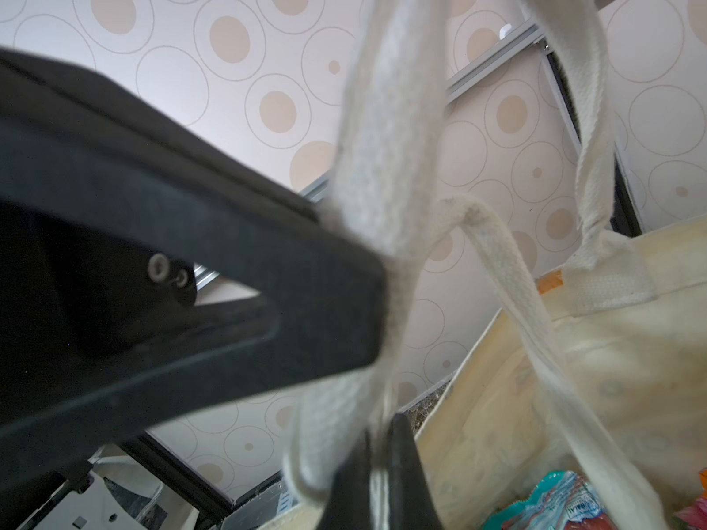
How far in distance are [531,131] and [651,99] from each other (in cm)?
16.2

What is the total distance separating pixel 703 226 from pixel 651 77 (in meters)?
0.425

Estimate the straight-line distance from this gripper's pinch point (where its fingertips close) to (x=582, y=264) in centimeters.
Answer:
14.3

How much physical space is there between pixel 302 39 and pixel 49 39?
352 millimetres

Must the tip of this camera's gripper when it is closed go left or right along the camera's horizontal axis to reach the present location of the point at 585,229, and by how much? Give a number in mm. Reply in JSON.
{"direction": "right", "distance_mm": 117}

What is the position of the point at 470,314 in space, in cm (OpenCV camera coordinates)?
(24.7, 9.7, 59.7)

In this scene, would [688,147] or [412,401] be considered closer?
[688,147]

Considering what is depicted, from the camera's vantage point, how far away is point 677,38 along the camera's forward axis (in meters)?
0.324

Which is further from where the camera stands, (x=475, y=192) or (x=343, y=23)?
(x=475, y=192)

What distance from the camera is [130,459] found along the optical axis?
0.672 metres

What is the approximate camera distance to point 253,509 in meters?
0.648

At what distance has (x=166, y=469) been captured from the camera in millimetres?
645

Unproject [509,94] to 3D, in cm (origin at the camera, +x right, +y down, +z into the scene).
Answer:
(27.3, -28.0, 49.0)

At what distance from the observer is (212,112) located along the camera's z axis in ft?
1.611

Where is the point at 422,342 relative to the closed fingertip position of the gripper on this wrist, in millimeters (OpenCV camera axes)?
(138, 102, 516)

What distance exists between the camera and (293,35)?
1.524 ft

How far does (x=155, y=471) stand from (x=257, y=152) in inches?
24.90

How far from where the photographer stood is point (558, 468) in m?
0.216

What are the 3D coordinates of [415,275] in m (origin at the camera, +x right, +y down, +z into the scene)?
(0.013, 0.002, 0.059)

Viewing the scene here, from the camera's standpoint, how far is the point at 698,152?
368mm

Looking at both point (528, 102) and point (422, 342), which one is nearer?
point (528, 102)

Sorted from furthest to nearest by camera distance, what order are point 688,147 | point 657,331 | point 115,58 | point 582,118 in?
point 115,58, point 688,147, point 657,331, point 582,118

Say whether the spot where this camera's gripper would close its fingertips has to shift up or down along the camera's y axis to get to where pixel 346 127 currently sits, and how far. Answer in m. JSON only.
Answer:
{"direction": "up", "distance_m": 0.074}

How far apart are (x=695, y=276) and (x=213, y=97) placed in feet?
1.908

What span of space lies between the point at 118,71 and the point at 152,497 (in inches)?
30.95

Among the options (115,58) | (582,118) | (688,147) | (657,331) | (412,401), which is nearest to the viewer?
(582,118)

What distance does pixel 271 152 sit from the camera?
1.668ft
